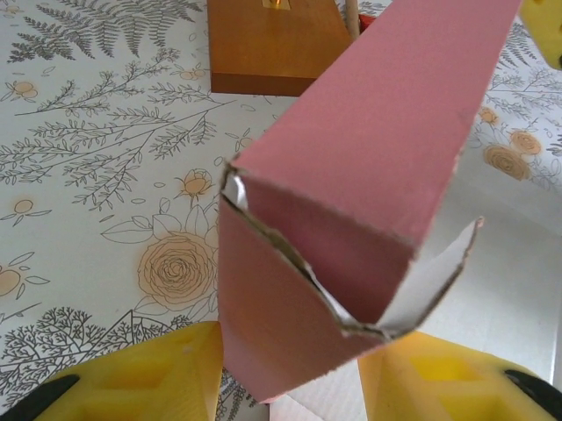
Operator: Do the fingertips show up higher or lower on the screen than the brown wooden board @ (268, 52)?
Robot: Lower.
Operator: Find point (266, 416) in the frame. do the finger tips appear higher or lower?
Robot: Higher.
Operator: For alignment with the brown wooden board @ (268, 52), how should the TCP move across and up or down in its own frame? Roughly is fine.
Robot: Left 1 cm; up 7 cm.
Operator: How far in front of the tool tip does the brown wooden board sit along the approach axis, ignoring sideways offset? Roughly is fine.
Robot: 22 cm.
